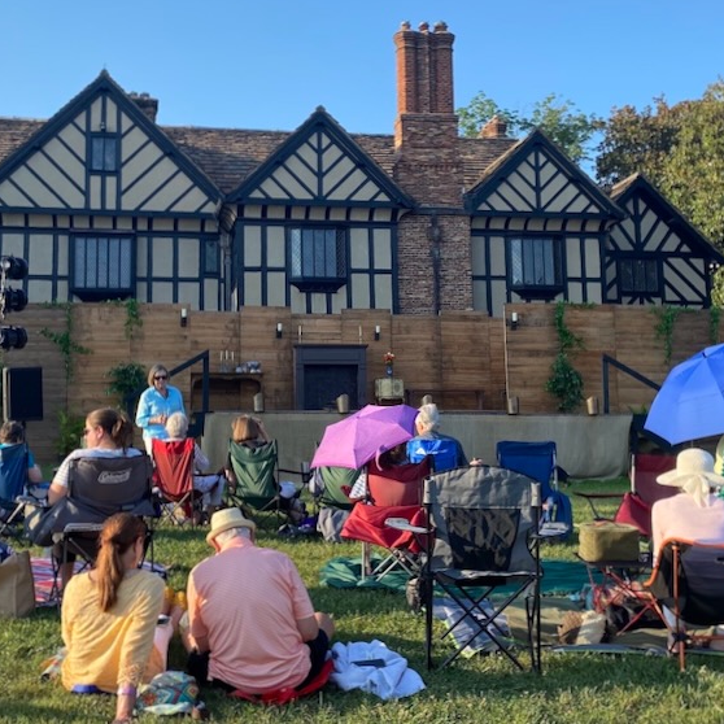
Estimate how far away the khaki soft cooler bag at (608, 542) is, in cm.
485.7
